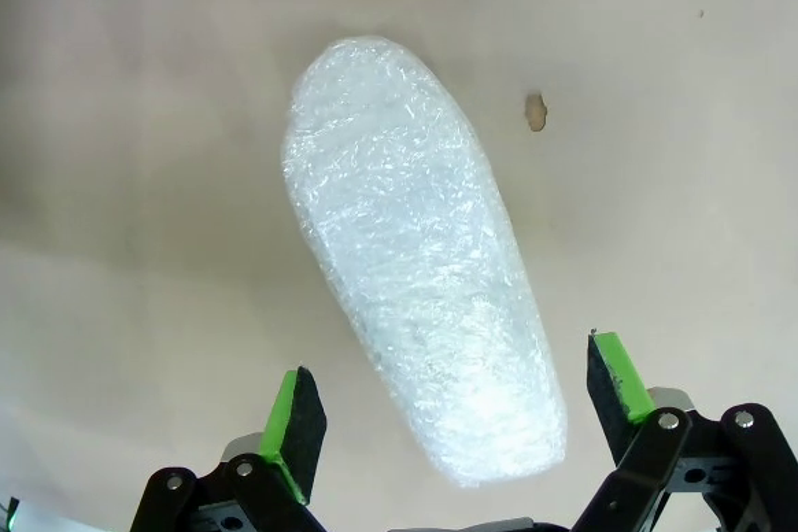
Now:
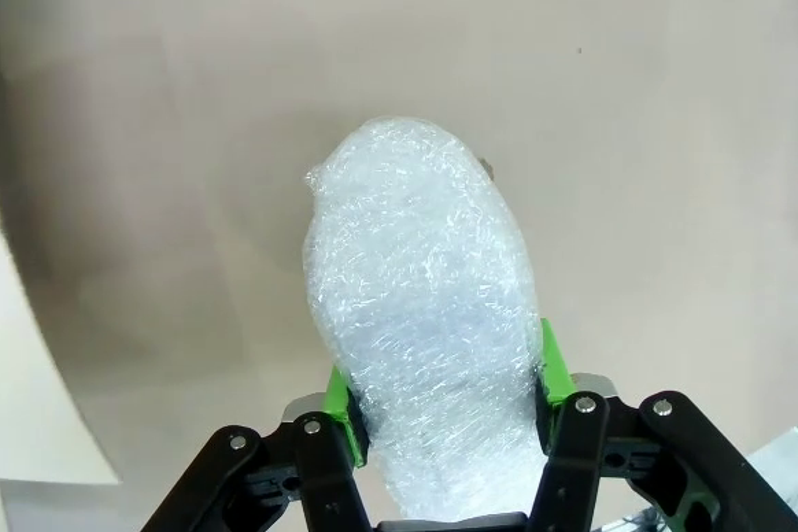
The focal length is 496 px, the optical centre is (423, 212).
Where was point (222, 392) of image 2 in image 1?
[87, 270]
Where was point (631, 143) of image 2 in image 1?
[715, 156]
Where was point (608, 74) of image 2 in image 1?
[724, 62]
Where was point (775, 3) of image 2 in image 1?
out of view
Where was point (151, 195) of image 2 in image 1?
out of view
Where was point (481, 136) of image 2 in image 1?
[550, 61]
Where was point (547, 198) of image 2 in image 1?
[596, 178]
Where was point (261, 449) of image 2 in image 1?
on the gripper
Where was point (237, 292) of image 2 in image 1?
[143, 145]
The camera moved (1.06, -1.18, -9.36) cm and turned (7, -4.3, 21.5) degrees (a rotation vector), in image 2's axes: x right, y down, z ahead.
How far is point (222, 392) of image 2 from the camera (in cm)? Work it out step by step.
Same point in image 1: (87, 270)
Lens distortion: too large to triangulate
Depth by eye ≈ 30.7 cm
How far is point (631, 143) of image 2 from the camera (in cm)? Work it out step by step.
Same point in image 1: (715, 156)
Lens distortion: too large to triangulate
Depth by eye ≈ 31.1 cm
